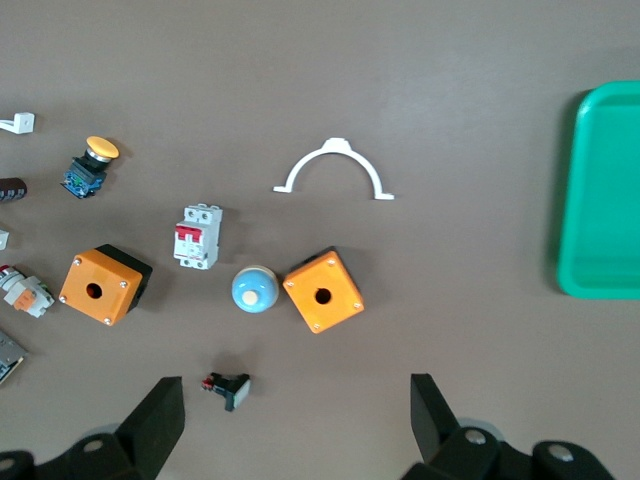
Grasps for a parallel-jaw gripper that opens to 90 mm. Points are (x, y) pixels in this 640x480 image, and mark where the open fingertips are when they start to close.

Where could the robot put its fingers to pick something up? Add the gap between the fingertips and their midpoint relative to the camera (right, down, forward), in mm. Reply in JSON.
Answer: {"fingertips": [[194, 269], [201, 204]], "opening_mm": 88, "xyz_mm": [-160, -5, 497]}

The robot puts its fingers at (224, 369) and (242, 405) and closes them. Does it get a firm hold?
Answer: Yes

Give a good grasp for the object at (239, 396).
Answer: [[222, 400], [230, 370]]

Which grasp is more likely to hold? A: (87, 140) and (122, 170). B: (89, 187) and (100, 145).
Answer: A

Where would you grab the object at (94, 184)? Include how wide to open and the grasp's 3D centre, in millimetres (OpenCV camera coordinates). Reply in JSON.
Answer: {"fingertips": [[76, 152], [113, 180]], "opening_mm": 59, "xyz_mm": [-305, -100, 515]}

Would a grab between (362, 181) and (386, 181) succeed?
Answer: Yes

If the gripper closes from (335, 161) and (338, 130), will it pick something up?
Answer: Yes

